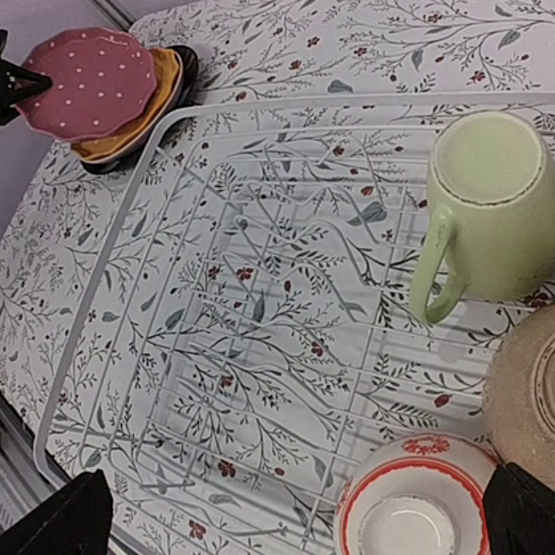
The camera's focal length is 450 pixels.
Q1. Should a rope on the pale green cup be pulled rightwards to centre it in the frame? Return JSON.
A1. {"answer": "no"}

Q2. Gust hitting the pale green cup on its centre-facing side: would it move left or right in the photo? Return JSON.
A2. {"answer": "right"}

